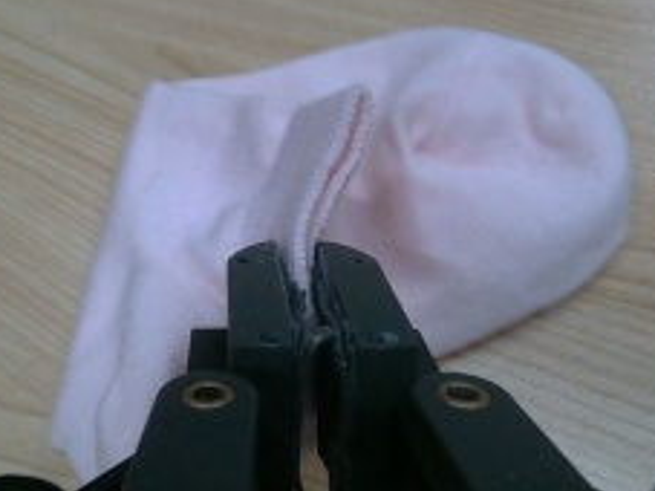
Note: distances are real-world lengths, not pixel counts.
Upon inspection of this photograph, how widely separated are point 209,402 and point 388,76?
0.295 ft

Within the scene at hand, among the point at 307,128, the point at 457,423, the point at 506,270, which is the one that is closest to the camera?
the point at 457,423

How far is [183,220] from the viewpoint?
0.414 feet

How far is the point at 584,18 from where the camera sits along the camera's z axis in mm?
157

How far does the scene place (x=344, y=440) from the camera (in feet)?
0.260

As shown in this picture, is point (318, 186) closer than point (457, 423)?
No

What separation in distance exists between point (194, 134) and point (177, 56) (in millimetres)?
37

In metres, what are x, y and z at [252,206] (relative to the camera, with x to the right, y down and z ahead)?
(-0.015, -0.008, 0.124)

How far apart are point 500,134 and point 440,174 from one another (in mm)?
15

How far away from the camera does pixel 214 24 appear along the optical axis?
0.558 feet

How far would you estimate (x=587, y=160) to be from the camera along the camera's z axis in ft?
0.361

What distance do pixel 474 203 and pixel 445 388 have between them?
0.039 meters

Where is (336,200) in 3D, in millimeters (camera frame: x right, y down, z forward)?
(1, -8, 114)

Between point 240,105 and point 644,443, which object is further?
point 240,105

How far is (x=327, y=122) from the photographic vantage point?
11.8 centimetres

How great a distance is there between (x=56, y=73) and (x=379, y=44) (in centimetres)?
9.0

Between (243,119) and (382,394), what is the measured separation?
81 mm

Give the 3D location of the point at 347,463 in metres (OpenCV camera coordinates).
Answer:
(0.002, 0.028, 0.080)

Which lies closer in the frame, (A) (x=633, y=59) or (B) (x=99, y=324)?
(B) (x=99, y=324)

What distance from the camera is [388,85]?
0.441 feet

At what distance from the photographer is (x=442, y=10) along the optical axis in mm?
163

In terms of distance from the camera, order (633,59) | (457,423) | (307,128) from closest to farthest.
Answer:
(457,423), (307,128), (633,59)

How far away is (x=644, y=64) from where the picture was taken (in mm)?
149
